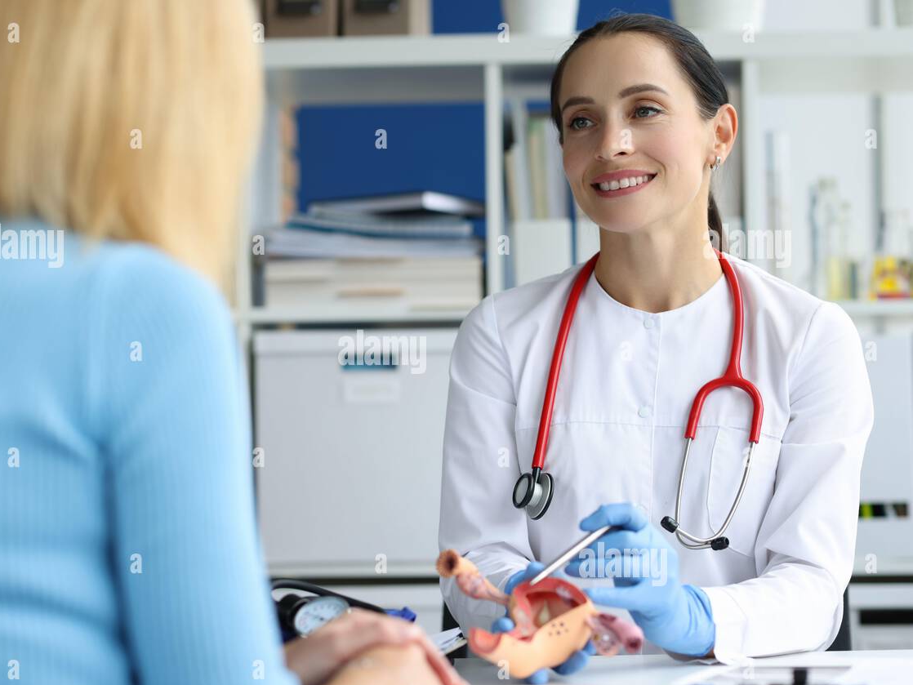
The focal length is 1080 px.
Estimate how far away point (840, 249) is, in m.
2.16
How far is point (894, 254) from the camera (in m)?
2.15
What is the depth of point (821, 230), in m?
2.29
